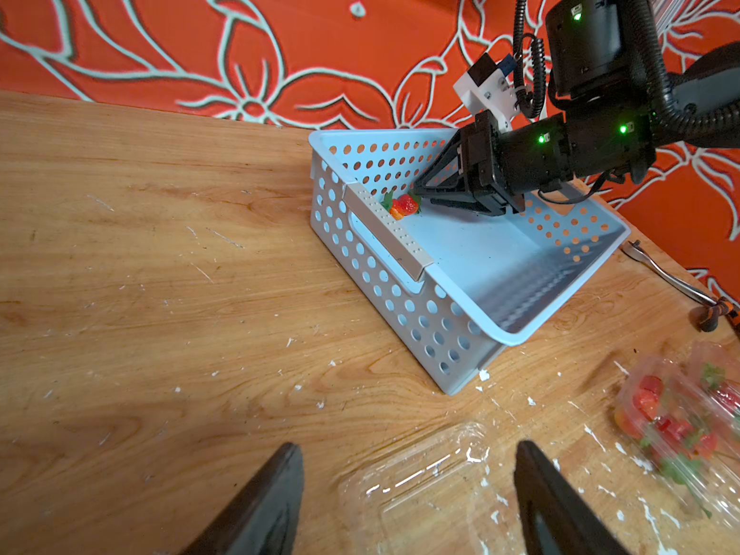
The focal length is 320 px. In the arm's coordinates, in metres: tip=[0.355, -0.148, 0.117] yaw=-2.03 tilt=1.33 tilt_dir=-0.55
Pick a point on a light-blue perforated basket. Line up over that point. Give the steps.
Light-blue perforated basket: at (519, 276)
Going straight down, the gripper lands at: (342, 539)
Offset right in the picture ≈ 0.165 m
Offset up in the picture ≈ 0.235 m
Picture right, in the arm's axes = (cos(yaw), sin(yaw)) = (cos(-2.03), sin(-2.03)) = (-0.443, -0.896)
Picture up, in the arm's axes = (-sin(yaw), cos(yaw)) = (0.896, -0.443)
Move = offset right × picture right + offset up × picture up = 0.165 × (-0.443, -0.896) + 0.235 × (0.896, -0.443) = (0.137, -0.252) m
Goal = tip + move = (0.355, -0.148) + (0.137, -0.252) = (0.492, -0.400) m
Length of the move = √(0.137² + (-0.252)²) = 0.287 m
Already lined up (within 0.02 m)? 0.287 ≥ 0.02, so no
